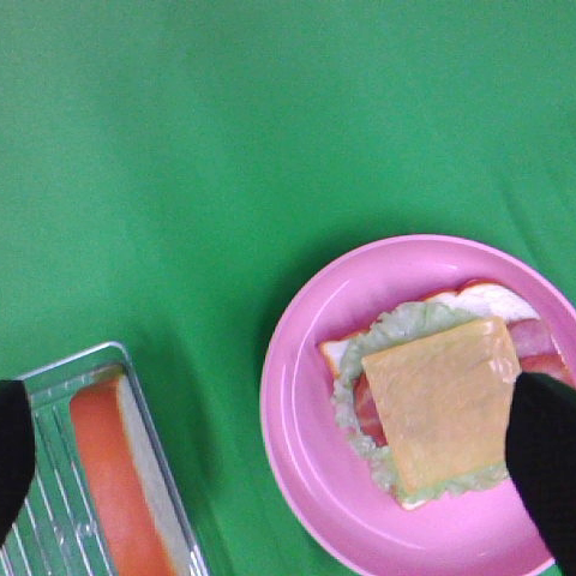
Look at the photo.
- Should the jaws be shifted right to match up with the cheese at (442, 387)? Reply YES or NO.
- YES
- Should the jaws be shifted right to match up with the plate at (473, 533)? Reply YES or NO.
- YES
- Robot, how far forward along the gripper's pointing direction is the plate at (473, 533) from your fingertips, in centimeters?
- approx. 17.1 cm
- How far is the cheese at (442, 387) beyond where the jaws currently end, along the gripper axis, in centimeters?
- approx. 19.5 cm
